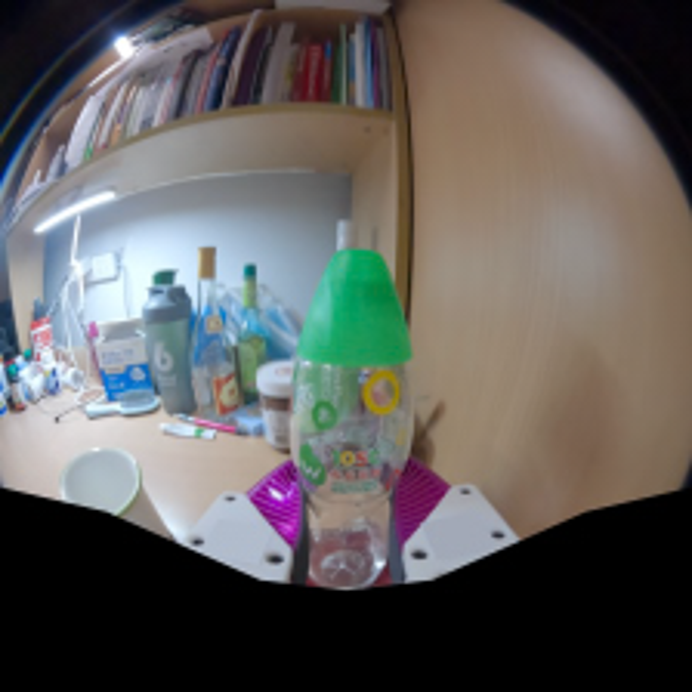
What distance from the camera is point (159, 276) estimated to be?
0.406 m

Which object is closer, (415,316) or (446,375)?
(446,375)

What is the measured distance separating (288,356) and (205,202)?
1.582 feet

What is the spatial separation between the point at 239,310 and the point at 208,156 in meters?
0.287

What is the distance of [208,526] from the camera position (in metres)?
0.068

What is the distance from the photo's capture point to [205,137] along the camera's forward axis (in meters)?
0.257

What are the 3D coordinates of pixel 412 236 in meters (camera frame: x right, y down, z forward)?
(0.081, -0.133, 0.306)

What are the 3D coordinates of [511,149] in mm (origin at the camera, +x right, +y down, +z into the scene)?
(121, -142, 127)

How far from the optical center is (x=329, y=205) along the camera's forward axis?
62.9 centimetres

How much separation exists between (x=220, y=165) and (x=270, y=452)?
0.508 meters

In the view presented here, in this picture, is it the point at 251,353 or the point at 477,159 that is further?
the point at 251,353

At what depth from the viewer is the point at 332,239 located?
2.149 ft

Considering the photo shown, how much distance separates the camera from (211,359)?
1.263 feet

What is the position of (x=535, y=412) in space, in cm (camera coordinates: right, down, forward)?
(12.4, 4.4, 14.0)

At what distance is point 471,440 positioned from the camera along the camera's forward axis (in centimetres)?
20.8

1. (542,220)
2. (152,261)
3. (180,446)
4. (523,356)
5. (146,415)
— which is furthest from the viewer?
(152,261)

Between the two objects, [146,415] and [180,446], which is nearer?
[180,446]

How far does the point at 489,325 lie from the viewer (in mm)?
188

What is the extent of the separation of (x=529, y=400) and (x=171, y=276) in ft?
1.831

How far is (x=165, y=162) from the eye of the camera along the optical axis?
0.967 feet

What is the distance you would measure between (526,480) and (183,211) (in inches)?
32.09

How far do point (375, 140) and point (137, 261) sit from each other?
65.9 cm

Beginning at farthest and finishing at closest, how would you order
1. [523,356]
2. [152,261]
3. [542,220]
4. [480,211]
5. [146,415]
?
[152,261] > [146,415] > [480,211] > [523,356] > [542,220]
